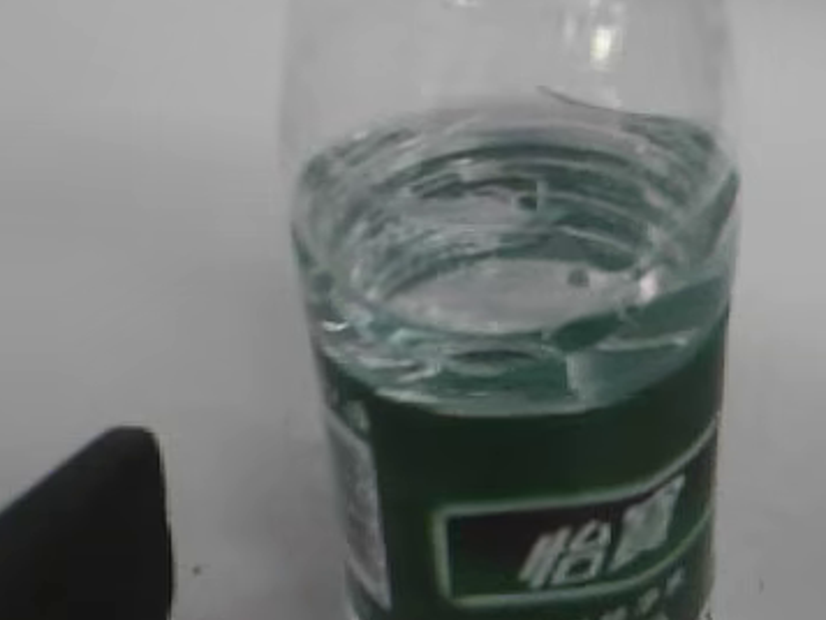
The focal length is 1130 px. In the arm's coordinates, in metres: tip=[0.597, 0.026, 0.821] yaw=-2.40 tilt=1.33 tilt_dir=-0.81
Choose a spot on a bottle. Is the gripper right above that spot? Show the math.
Bottle: pixel (526, 352)
Spot straight below the gripper: below the picture
Offset right in the picture ~ -0.001 m
Offset up in the picture ~ 0.015 m
Picture right, in the arm's axes = (cos(yaw), sin(yaw)) = (cos(-2.40), sin(-2.40)) = (-0.737, -0.675)
Picture up, in the arm's axes = (-sin(yaw), cos(yaw)) = (0.675, -0.737)
Move = offset right * picture right + offset up * picture up = -0.001 * (-0.737, -0.675) + 0.015 * (0.675, -0.737) = (0.011, -0.010) m
Goal = tip + move = (0.597, 0.026) + (0.011, -0.010) = (0.608, 0.016) m
Length of the move = sqrt(0.011**2 + (-0.010)**2) = 0.015 m
Lined up (within 0.02 m)? 0.015 < 0.02, so yes
